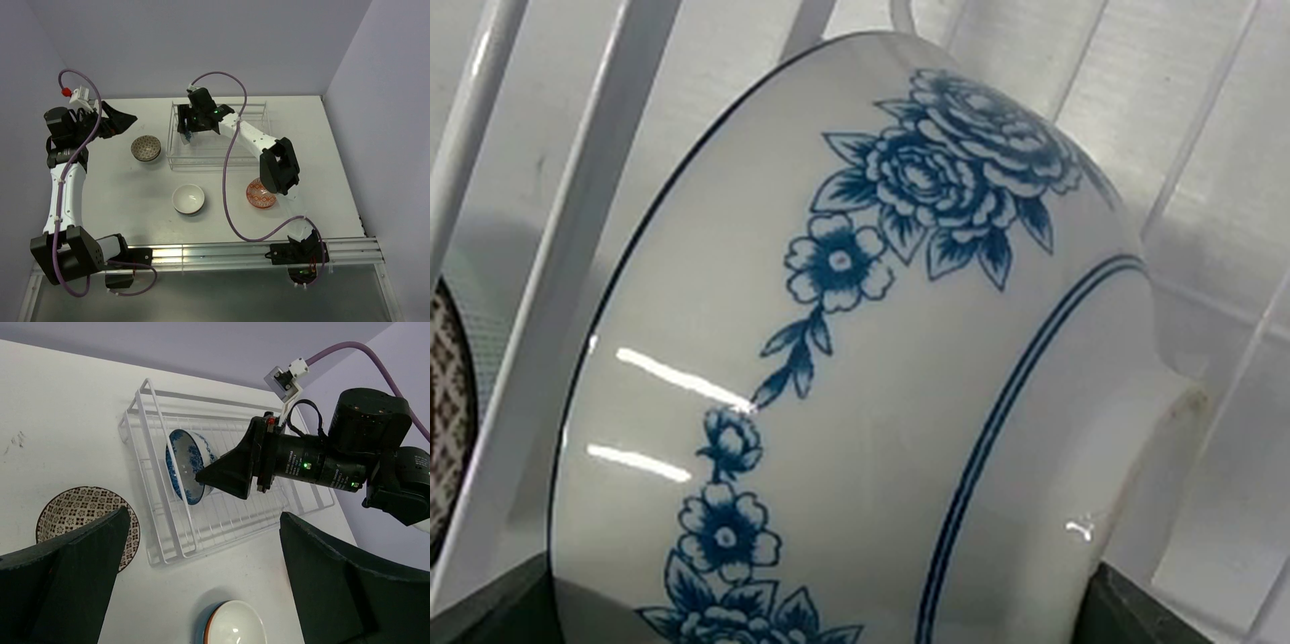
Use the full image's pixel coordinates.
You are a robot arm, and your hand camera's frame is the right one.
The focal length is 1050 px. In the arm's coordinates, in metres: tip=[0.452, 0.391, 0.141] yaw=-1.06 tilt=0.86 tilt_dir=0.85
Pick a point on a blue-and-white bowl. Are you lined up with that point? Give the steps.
Blue-and-white bowl: at (836, 408)
Spot straight below the gripper: (817, 584)
Error right in the image ≈ 0.013 m
Error up in the image ≈ 0.026 m
Image right, in the arm's axes = (cos(yaw), sin(yaw)) = (cos(-1.06), sin(-1.06)) = (0.489, -0.872)
Image up, in the arm's axes = (-sin(yaw), cos(yaw)) = (0.872, 0.489)
Move = error right × image right + error up × image up = 0.013 × (0.489, -0.872) + 0.026 × (0.872, 0.489) = (0.029, 0.001) m
Target = tip + move = (0.452, 0.391) + (0.029, 0.001) = (0.481, 0.392) m
Distance to move = √(0.029² + 0.001²) = 0.029 m
Lined up (within 0.02 m)? 0.029 ≥ 0.02, so no
